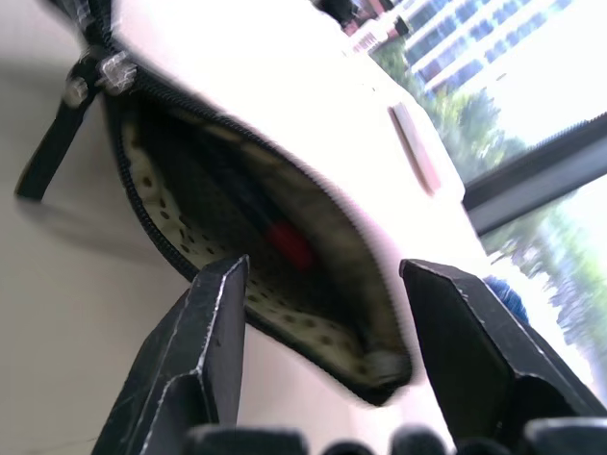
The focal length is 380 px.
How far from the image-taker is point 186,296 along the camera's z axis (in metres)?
0.074

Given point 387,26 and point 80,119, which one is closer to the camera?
point 80,119

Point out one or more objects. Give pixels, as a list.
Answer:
- red marker [284,242]

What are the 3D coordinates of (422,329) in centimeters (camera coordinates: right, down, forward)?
(2.8, 2.4, 8.9)

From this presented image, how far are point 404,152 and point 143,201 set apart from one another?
1.610ft

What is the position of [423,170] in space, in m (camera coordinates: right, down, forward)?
(0.179, -0.084, 0.564)

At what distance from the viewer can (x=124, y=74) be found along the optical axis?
0.111 meters

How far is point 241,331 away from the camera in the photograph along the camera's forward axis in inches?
3.35

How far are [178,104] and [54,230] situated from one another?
0.061 m

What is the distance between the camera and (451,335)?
74 mm

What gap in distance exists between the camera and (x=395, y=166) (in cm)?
49.9

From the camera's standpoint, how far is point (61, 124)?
115 mm

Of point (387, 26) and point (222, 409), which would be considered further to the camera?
point (387, 26)

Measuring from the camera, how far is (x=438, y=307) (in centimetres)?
8.1

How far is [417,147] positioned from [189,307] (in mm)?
561

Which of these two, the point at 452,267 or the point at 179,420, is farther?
the point at 452,267

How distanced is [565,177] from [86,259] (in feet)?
3.418

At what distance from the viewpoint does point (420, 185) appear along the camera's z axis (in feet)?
1.773
